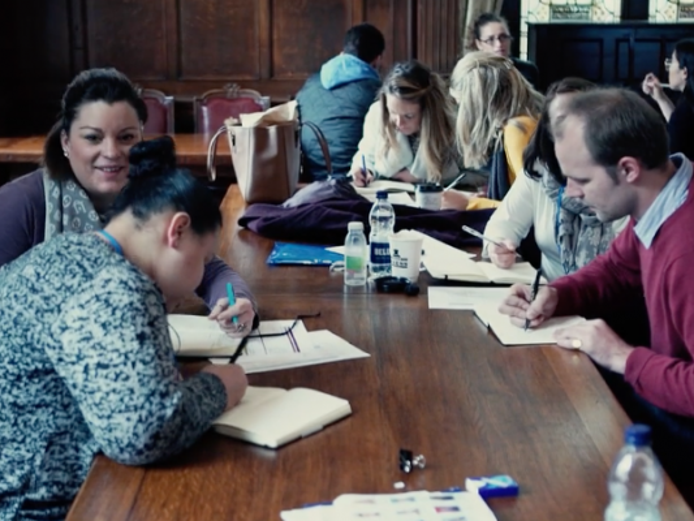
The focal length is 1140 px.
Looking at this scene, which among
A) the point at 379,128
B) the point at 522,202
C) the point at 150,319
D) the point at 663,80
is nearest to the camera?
the point at 150,319

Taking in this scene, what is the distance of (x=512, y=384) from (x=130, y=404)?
75 cm

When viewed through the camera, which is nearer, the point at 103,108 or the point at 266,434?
the point at 266,434

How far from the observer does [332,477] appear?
1669mm

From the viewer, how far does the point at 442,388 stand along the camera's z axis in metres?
2.05

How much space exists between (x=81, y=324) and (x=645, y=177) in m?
1.18

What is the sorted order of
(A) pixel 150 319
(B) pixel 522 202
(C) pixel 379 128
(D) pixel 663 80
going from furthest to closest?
(D) pixel 663 80, (C) pixel 379 128, (B) pixel 522 202, (A) pixel 150 319

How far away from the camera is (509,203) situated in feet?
10.4

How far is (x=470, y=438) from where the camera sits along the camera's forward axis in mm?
1824

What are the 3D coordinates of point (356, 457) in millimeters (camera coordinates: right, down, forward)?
(14, 301, 1739)

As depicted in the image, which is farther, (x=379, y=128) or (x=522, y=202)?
(x=379, y=128)

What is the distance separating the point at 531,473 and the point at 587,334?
0.63m

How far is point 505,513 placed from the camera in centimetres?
156

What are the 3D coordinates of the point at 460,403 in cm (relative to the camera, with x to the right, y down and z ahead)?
(20, 25, 198)

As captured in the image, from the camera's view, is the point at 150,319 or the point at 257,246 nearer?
the point at 150,319

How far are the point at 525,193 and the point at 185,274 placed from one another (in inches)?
60.6

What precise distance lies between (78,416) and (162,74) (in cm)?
553

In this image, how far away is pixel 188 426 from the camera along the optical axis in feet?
5.65

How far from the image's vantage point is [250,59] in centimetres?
705

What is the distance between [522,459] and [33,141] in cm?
481

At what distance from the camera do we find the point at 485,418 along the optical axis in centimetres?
191

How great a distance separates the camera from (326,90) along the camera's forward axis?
5219 mm

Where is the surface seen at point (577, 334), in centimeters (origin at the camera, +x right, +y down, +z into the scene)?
(46, 15, 228)
